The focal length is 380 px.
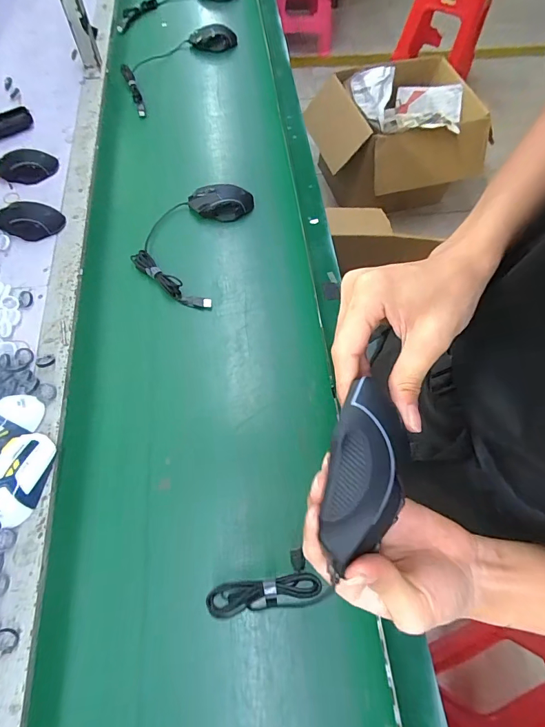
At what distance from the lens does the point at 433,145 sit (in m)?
1.38

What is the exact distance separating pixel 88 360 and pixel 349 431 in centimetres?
50.5

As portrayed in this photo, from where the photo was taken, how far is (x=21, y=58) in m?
0.86

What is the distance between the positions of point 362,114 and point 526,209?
132.5cm

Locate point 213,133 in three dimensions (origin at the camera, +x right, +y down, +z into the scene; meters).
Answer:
(-0.126, -0.494, 0.807)

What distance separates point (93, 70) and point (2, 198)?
0.41m

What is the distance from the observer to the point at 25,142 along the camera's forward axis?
29.95 inches

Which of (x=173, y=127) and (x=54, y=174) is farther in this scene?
(x=173, y=127)

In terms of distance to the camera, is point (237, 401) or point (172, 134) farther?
point (172, 134)

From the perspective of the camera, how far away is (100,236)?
2.287 ft

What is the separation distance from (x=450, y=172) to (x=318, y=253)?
3.518ft

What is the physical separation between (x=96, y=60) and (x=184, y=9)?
0.34 m

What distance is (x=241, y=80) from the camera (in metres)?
0.92

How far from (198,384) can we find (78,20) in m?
0.84

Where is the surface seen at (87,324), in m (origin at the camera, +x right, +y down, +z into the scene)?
(-0.308, -0.064, 0.626)

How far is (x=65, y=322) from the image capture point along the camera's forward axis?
24.12 inches

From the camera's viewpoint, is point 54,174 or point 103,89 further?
point 103,89

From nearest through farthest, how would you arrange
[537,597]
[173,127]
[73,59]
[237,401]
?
[537,597] < [237,401] < [173,127] < [73,59]

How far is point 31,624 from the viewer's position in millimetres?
451

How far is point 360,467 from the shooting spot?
22.3 cm

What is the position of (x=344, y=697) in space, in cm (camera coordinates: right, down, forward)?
(7.8, 36.5, 43.6)

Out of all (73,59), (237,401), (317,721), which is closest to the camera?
(317,721)

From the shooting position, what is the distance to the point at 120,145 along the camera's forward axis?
78.3 centimetres
